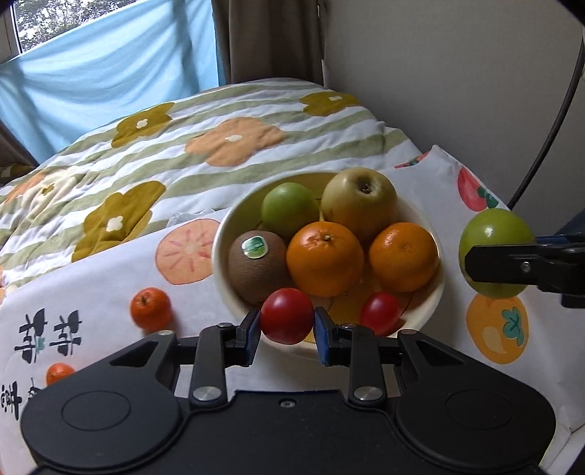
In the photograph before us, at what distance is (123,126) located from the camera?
2.868 ft

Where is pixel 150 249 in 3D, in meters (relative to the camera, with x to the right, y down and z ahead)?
(-0.149, -0.004, 0.271)

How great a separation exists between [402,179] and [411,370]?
310mm

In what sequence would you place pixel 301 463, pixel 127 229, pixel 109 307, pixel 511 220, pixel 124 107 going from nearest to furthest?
pixel 301 463, pixel 511 220, pixel 109 307, pixel 127 229, pixel 124 107

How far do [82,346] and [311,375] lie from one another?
0.220 meters

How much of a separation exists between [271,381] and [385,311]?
0.322 ft

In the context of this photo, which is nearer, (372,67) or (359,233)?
(359,233)

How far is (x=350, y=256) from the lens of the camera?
197 millimetres

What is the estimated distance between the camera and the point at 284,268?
0.209 m

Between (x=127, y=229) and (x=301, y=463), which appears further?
(x=127, y=229)

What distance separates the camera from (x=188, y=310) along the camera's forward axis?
22.6 centimetres

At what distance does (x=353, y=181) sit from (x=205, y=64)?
140.2cm

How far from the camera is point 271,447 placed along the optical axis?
4.6 centimetres

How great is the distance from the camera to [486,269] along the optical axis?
0.335ft

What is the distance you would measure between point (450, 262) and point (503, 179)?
60.2 centimetres

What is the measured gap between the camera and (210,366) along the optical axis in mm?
75

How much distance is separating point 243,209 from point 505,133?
0.738 metres

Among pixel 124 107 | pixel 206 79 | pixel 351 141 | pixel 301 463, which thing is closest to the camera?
pixel 301 463

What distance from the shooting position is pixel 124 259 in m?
0.265

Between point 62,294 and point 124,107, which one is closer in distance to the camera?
point 62,294

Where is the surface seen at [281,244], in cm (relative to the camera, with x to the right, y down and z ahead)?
(-0.5, -0.7, 21.9)

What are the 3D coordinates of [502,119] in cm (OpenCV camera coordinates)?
(58.0, -36.3, 49.6)

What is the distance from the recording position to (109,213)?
0.584m
